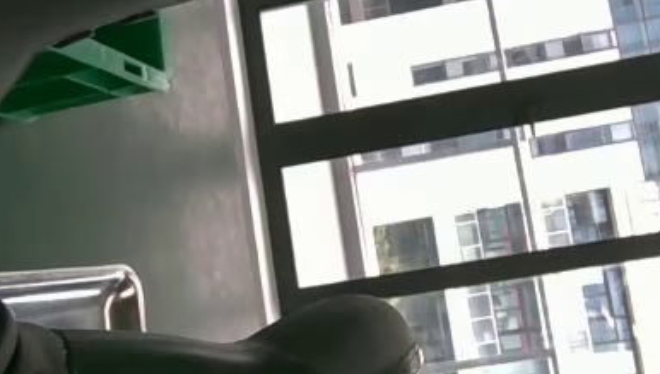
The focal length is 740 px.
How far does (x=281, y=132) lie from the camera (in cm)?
235.9

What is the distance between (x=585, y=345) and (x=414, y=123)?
815 millimetres

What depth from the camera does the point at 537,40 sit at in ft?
7.055

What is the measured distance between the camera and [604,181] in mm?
2059

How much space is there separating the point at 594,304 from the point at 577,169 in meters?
0.389

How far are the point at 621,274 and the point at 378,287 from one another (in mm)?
712

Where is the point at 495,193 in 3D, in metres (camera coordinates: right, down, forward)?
(0.494, 0.020, 2.162)

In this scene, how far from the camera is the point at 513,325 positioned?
210.9 cm

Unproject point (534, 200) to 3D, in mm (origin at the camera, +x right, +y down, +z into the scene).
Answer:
(602, 41, 2120)

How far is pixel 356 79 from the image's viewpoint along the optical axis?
2.315 meters

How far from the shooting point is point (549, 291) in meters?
2.085

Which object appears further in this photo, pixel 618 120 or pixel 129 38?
pixel 618 120

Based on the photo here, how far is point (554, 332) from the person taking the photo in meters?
2.072

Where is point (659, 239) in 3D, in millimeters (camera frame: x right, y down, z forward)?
(923, 151, 1985)

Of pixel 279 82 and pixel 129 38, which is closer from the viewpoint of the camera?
pixel 129 38

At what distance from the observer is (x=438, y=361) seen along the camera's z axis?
2169 millimetres

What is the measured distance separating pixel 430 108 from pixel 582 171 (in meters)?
0.491

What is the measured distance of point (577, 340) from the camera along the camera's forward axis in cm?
204.9

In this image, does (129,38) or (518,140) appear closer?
(129,38)

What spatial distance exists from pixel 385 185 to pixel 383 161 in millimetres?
74

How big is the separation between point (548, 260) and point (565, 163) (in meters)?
0.288
